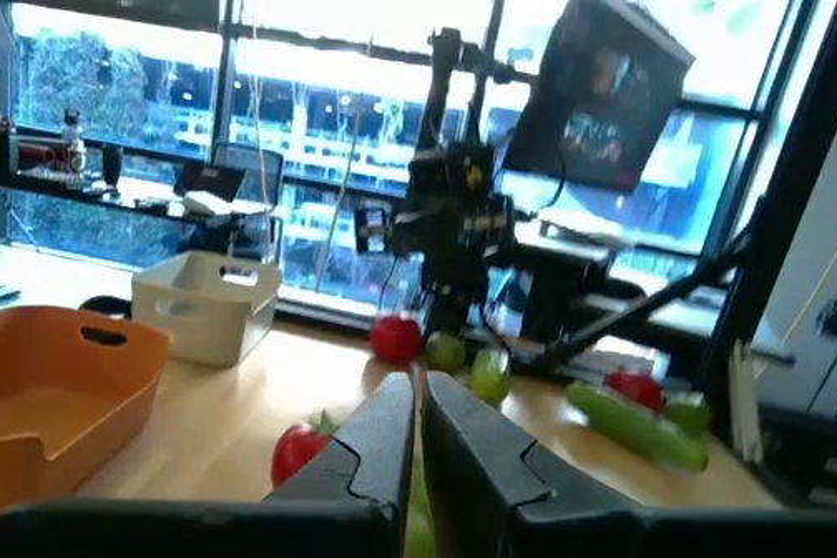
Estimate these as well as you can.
Between the green cucumber near (625, 422) and the red tomato near (396, 339), what's the distance, in centimeters?
Answer: 28.1 centimetres
How broad is the green cucumber near (625, 422), in centimeters?
Answer: 4.4 centimetres
To grasp the red tomato near (396, 339), what opening width is needed, in centimeters?
Answer: 7.1 centimetres
